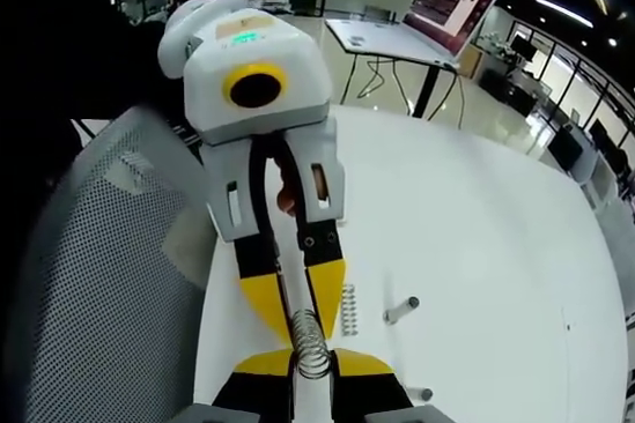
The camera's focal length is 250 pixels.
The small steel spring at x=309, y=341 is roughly 1.7 cm across.
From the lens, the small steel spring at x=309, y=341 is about 12.4 cm away.
